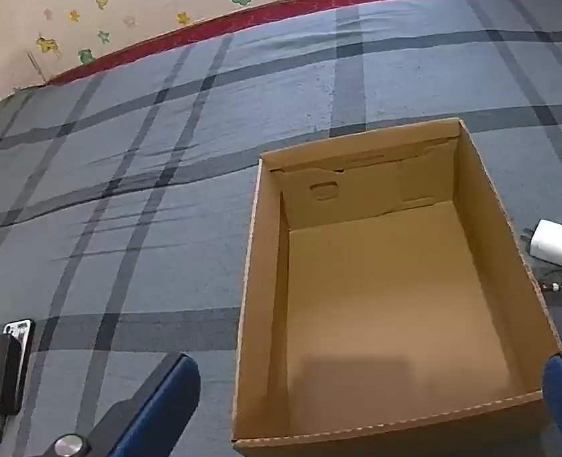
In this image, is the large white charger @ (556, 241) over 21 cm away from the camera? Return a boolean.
True
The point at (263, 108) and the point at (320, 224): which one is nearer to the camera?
The point at (320, 224)
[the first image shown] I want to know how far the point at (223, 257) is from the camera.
51.4 cm
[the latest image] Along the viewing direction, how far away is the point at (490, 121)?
54.1 cm
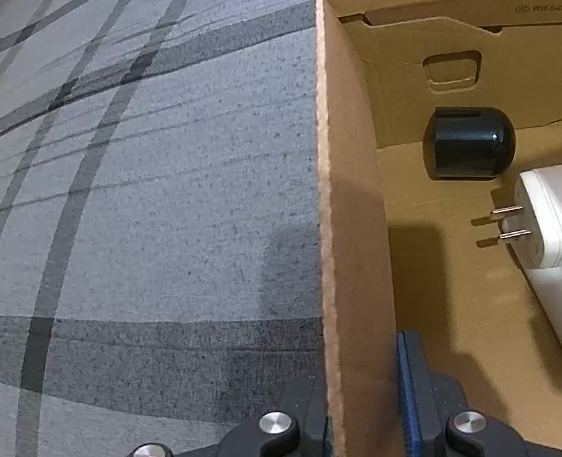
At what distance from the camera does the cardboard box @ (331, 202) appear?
10.0 cm
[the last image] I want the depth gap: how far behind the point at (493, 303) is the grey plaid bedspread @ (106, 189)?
13.3 cm
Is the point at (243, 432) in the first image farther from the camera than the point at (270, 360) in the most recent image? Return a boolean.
True
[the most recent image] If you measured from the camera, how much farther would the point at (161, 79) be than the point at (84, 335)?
11.8 cm
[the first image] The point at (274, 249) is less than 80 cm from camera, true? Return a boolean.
True
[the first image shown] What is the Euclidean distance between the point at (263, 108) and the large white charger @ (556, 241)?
53.9 cm
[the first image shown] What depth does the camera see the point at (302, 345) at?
39.9 cm
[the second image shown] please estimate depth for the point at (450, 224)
19.8 cm
